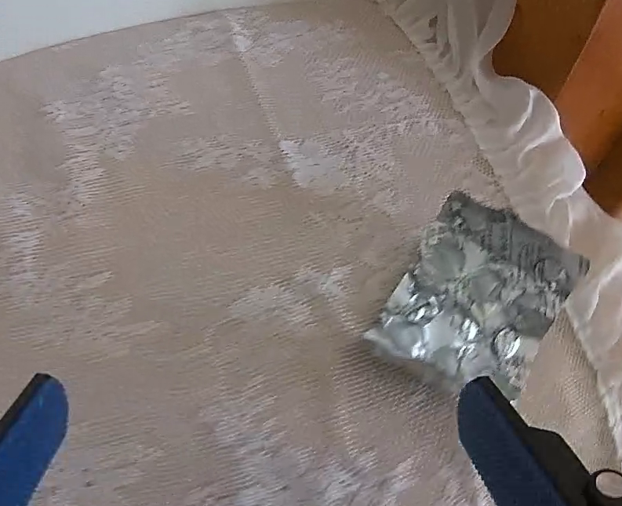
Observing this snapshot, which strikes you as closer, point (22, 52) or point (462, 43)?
point (22, 52)

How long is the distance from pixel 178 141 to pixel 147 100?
0.101 feet

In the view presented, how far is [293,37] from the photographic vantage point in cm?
25.5

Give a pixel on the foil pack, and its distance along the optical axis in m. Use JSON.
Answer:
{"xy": [477, 304], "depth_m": 0.200}

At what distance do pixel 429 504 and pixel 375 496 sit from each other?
0.02 m

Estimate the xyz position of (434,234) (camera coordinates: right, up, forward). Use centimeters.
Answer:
(5.6, 0.8, 21.2)

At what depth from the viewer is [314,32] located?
0.852ft

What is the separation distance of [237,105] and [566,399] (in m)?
0.21

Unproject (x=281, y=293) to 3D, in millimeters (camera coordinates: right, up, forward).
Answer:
(-11, -16, 190)

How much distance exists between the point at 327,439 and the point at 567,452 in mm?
106

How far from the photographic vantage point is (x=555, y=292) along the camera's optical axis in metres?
0.19

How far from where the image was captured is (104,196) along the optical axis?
7.55 inches

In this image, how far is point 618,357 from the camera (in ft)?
0.67

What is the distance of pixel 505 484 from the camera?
8.6cm

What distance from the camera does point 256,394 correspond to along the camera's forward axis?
0.563 ft

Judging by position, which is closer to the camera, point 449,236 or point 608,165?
point 449,236

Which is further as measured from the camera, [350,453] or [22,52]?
[22,52]

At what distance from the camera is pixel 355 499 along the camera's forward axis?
162 millimetres
